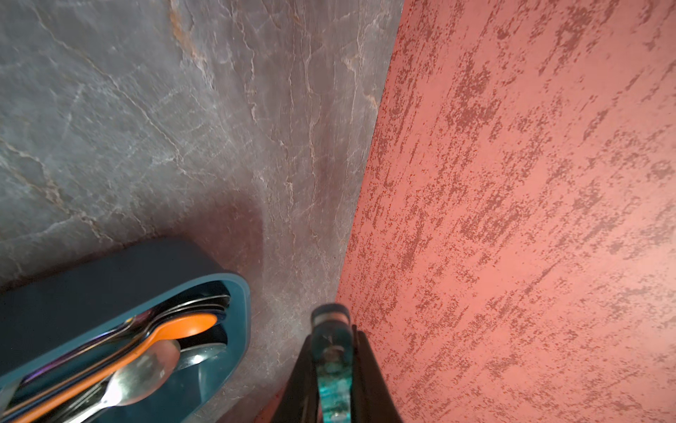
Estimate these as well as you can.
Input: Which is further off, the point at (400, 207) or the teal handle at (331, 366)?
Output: the point at (400, 207)
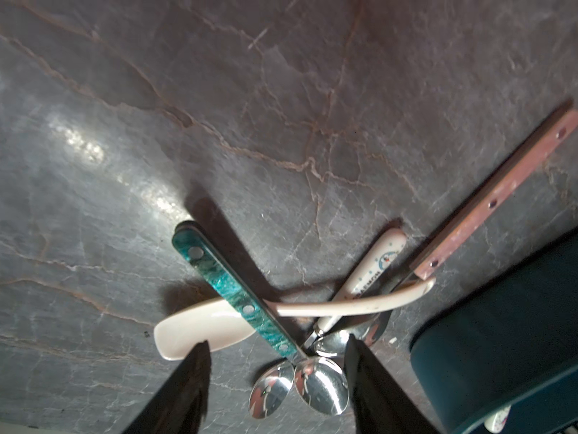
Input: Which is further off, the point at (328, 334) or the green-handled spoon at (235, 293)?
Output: the point at (328, 334)
